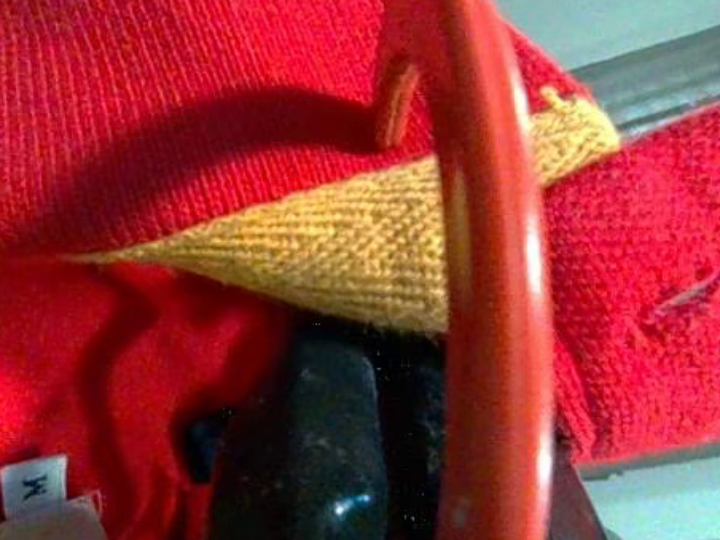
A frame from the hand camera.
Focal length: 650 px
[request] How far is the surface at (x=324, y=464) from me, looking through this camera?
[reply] approx. 59 mm
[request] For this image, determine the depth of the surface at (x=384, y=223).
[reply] approx. 68 mm
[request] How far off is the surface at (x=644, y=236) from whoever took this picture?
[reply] approx. 72 mm
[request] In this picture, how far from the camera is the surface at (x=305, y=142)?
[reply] approx. 81 mm
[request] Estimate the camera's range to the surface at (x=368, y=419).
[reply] approx. 63 mm
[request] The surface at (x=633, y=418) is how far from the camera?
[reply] approx. 74 mm
